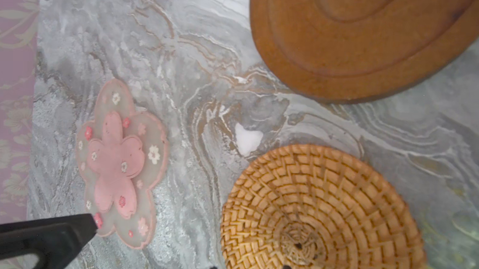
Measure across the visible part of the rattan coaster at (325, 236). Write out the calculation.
Actual span ≈ 10.6 cm
Opposite edges: (221, 230), (425, 260)
Apparent span = √((425 - 221)² + (260 - 230)²) = 206 px
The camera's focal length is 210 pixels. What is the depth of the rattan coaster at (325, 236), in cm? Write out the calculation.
Depth = focal length · actual span / apparent span = 210 · 10.6 / 206 = 10.8 cm
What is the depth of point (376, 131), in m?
0.099
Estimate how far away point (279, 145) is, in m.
0.123
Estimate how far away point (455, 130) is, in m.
0.085
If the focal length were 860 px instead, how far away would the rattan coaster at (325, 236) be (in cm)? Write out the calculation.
Depth = focal length · actual span / apparent span = 860 · 10.6 / 206 = 44.3 cm
